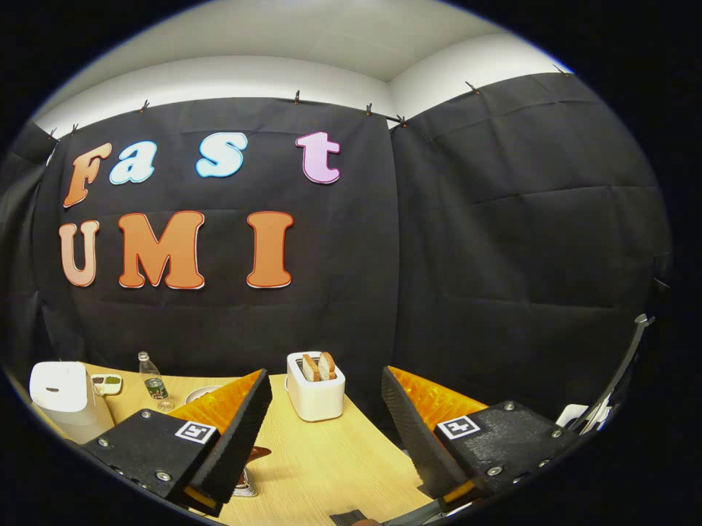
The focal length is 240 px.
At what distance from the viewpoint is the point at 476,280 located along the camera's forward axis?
679mm

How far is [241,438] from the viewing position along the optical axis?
0.224 ft

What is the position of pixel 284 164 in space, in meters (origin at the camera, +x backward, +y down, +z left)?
(-0.797, -0.431, 0.244)

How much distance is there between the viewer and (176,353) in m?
0.639

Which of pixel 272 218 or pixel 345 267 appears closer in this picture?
pixel 272 218

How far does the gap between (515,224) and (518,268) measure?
145 mm

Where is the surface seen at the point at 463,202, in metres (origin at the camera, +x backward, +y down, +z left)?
(-0.727, -0.235, -0.394)

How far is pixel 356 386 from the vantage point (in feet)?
3.060

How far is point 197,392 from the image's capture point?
0.509 metres

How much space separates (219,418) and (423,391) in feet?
0.348

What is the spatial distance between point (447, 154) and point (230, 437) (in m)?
0.992

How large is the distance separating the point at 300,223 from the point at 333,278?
266mm

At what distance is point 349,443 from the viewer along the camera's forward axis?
396mm

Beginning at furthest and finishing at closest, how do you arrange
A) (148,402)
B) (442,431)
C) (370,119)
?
(370,119)
(148,402)
(442,431)

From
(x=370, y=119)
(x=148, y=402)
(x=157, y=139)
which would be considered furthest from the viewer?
(x=370, y=119)

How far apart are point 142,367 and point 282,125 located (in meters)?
1.077

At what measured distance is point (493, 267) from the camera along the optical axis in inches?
24.82

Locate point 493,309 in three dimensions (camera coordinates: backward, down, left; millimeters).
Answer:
(-614, 155, -444)

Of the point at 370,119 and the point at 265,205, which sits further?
the point at 370,119

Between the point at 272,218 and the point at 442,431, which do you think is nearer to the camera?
the point at 442,431

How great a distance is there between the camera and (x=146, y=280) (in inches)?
23.34

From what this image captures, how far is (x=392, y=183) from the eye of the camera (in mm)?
986

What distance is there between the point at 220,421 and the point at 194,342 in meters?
0.832
